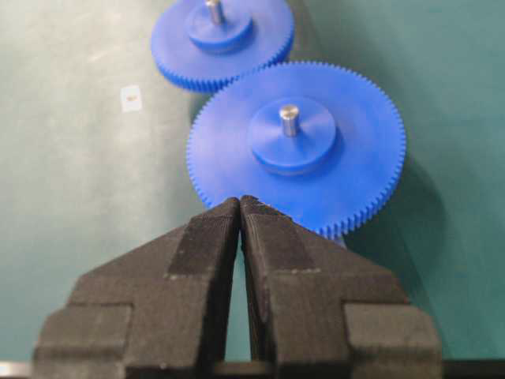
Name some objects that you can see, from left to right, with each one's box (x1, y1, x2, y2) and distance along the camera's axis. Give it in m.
blue plastic gear: [151, 0, 294, 92]; 0.408 m
blue plastic gear: [186, 62, 406, 239]; 0.333 m
metal shaft: [279, 104, 300, 137]; 0.324 m

